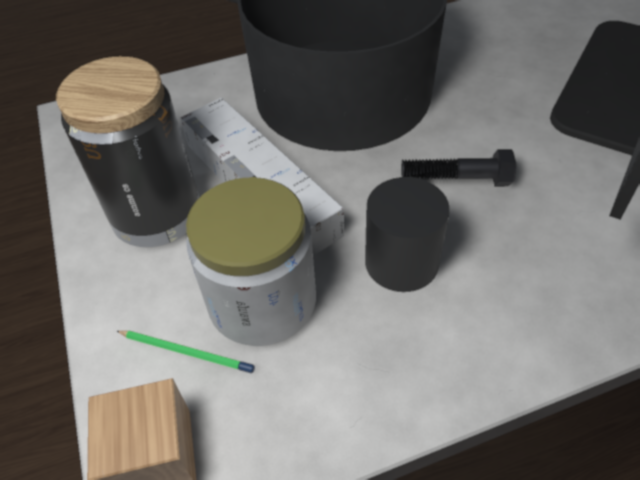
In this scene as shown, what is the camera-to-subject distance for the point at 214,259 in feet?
1.288

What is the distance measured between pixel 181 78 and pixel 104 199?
25.4cm

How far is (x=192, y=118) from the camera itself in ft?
1.926

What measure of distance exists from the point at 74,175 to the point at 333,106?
26.6 centimetres

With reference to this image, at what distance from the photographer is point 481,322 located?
0.475 metres

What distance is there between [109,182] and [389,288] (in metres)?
0.238

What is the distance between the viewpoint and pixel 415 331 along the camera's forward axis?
473 mm

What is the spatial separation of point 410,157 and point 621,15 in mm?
368

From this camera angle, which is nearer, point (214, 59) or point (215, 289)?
point (215, 289)

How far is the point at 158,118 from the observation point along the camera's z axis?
1.473ft

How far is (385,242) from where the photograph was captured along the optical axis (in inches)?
17.89

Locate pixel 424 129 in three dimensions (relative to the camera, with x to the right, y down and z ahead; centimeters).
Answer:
(10.8, -11.4, 62.1)

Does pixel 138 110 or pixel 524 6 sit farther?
pixel 524 6

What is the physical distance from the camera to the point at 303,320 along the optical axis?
1.533 ft

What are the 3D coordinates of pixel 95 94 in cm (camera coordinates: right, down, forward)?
(-16.4, -10.6, 44.0)

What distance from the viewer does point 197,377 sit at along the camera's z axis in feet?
1.494

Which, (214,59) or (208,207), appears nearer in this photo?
(208,207)
